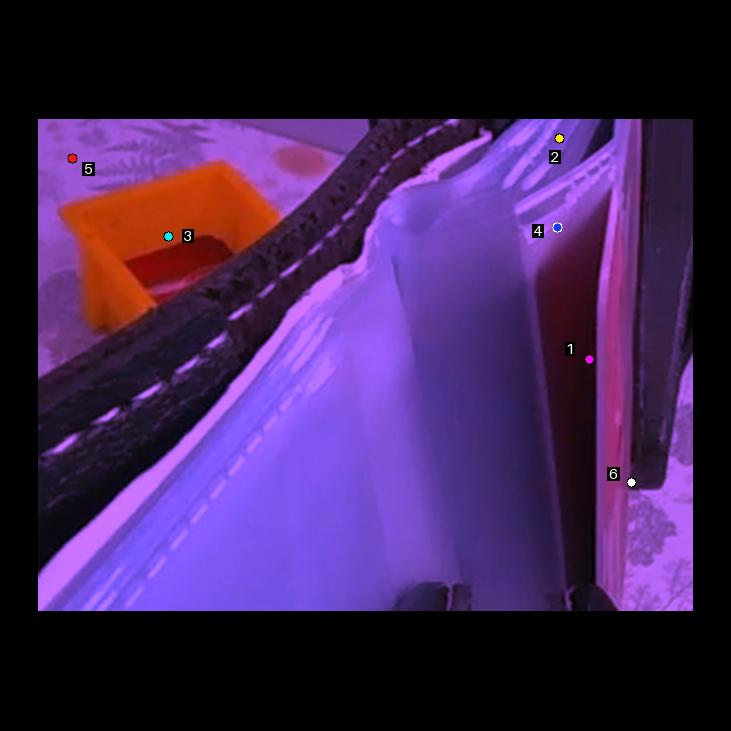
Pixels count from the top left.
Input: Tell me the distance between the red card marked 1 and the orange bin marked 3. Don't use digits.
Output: sixty centimetres
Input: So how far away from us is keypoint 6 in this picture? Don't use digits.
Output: fifteen centimetres
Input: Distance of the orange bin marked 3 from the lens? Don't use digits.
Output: sixty-eight centimetres
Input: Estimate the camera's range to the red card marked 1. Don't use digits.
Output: eleven centimetres
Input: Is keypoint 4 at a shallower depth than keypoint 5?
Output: yes
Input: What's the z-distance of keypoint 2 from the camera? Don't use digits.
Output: ten centimetres
